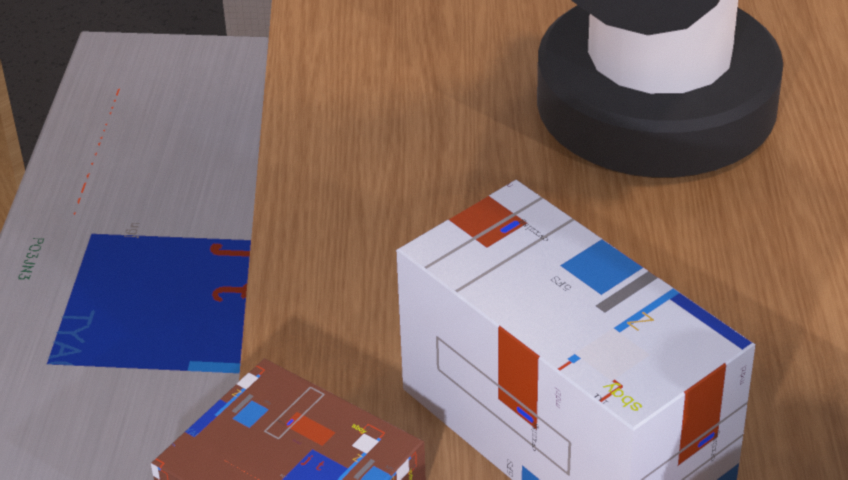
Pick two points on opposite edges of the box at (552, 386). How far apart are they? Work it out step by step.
Real span ~ 10.3 cm
Edge pixels: (497, 466), (637, 263)
Span in the image = sqrt((637 - 497)**2 + (466 - 263)**2) = 247 px
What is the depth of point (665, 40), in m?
0.846
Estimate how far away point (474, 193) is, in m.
0.869
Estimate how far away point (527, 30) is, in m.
0.969
